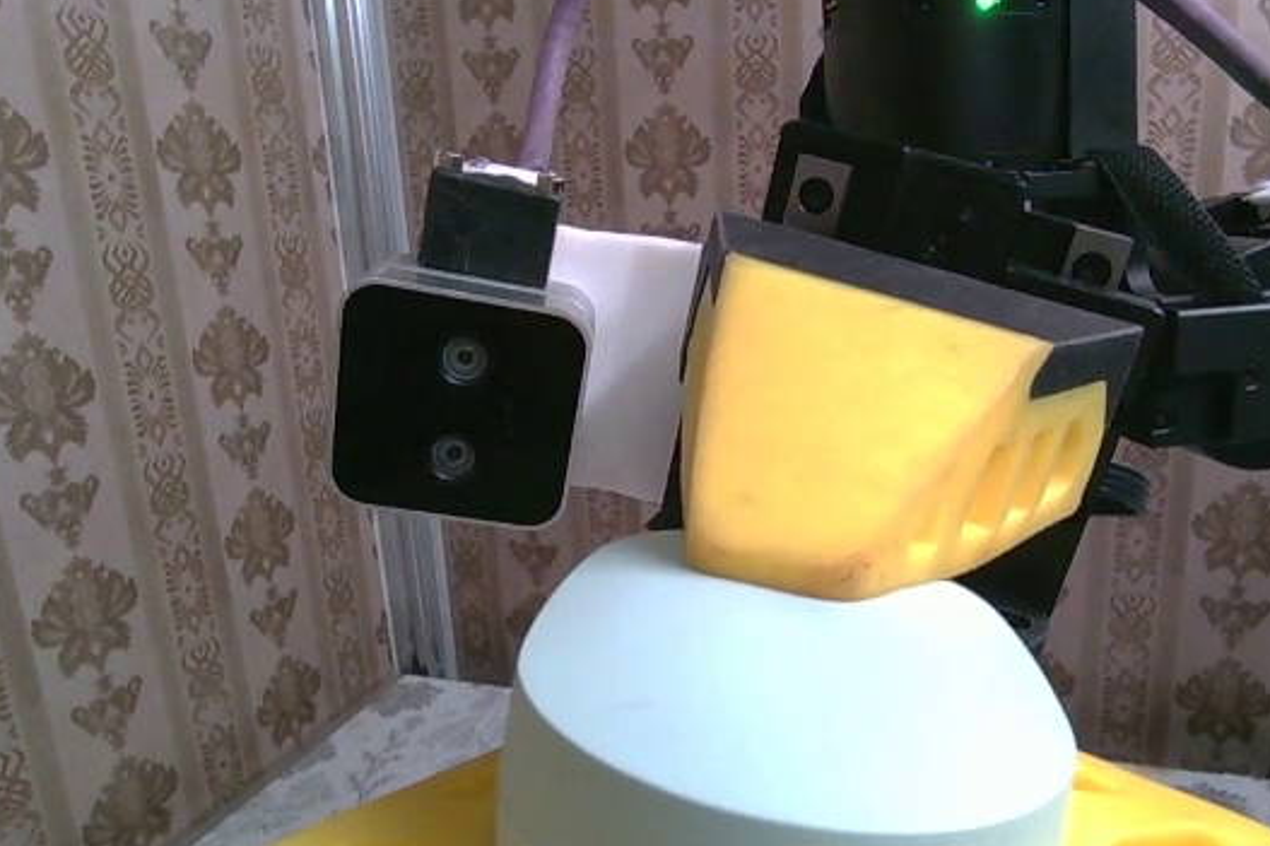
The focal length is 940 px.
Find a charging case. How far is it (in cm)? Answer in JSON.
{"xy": [784, 806], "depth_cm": 5.6}
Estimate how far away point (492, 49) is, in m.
0.722
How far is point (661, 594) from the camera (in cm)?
7.3
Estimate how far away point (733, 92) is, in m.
0.682
